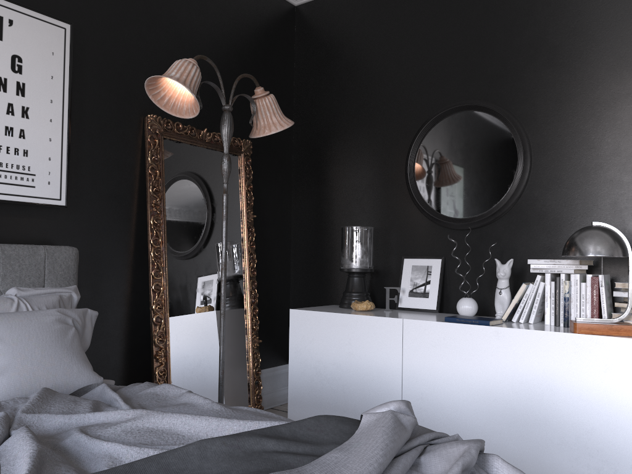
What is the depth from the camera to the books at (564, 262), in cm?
332.4
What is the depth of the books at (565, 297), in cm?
327.1
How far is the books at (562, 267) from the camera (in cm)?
330.1
